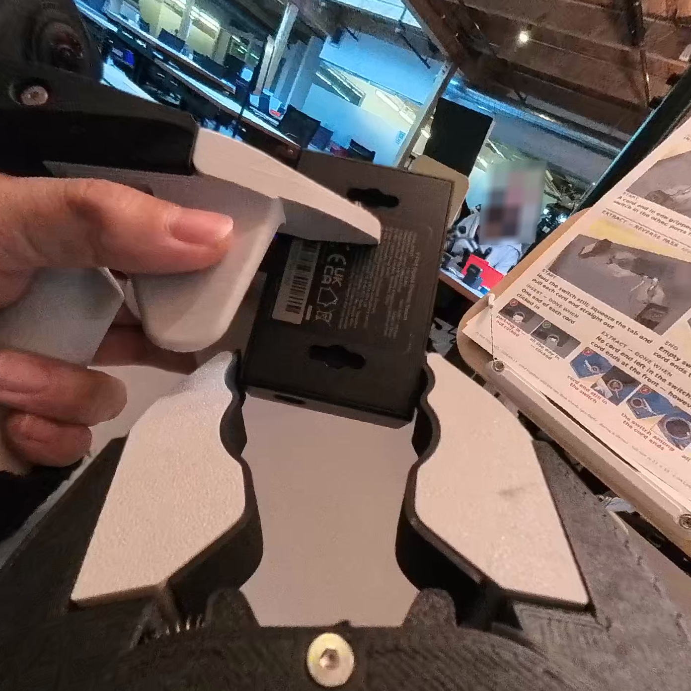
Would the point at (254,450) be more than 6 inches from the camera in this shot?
yes

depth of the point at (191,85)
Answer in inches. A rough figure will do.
122

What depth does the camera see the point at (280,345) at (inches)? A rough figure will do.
5

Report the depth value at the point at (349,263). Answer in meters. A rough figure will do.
0.13

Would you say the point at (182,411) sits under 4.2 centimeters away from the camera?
no

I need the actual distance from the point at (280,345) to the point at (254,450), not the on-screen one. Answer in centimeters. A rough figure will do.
19

